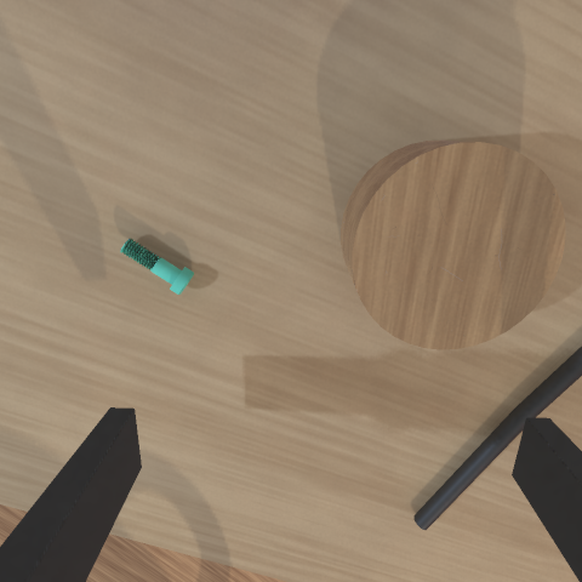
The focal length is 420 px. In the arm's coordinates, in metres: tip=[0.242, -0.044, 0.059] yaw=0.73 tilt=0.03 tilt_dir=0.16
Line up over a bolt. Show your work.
Bolt: at (158, 266)
Spot straight below the gripper: (321, 378)
Error right in the picture ≈ -0.047 m
Error up in the picture ≈ 0.039 m
Picture right, in the arm's axes = (cos(yaw), sin(yaw)) = (cos(0.73), sin(0.73)) = (0.745, 0.667)
Picture up, in the arm's axes = (-sin(yaw), cos(yaw)) = (-0.667, 0.745)
Move = error right × picture right + error up × picture up = -0.047 × (0.745, 0.667) + 0.039 × (-0.667, 0.745) = (-0.061, -0.002) m
Goal = tip + move = (0.242, -0.044) + (-0.061, -0.002) = (0.181, -0.046) m
Distance to move = √((-0.061)² + (-0.002)²) = 0.061 m
Lined up before the move (within 0.02 m)? 0.061 ≥ 0.02, so no
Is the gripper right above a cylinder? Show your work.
Cylinder: at (452, 241)
Spot straight below the gripper: (321, 378)
Error right in the picture ≈ 0.027 m
Error up in the picture ≈ 0.052 m
Picture right, in the arm's axes = (cos(yaw), sin(yaw)) = (cos(0.73), sin(0.73)) = (0.745, 0.667)
Picture up, in the arm's axes = (-sin(yaw), cos(yaw)) = (-0.667, 0.745)
Move = error right × picture right + error up × picture up = 0.027 × (0.745, 0.667) + 0.052 × (-0.667, 0.745) = (-0.015, 0.057) m
Goal = tip + move = (0.242, -0.044) + (-0.015, 0.057) = (0.227, 0.013) m
Distance to move = √((-0.015)² + 0.057²) = 0.059 m
Lined up (within 0.02 m)? 0.059 ≥ 0.02, so no
